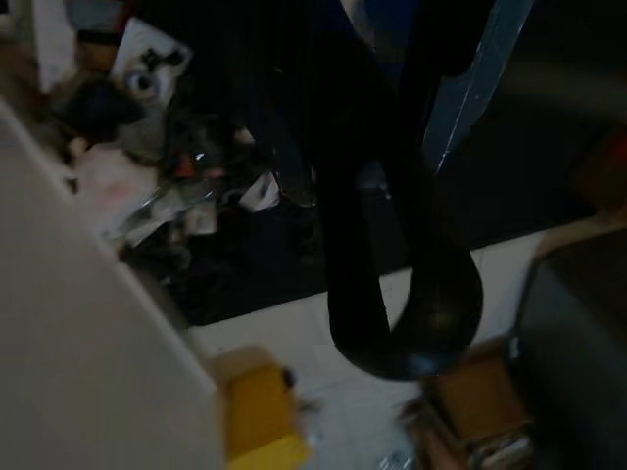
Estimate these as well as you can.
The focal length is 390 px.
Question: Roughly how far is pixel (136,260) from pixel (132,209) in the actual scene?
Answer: 14.6 centimetres

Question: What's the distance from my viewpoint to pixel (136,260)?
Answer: 83.9 centimetres

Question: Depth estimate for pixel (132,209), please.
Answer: 74.3 centimetres

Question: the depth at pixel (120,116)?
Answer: 68.9 centimetres

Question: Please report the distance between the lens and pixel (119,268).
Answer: 82.9 centimetres

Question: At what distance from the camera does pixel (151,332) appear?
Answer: 90.1 centimetres

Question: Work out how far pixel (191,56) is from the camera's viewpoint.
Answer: 69.1 centimetres

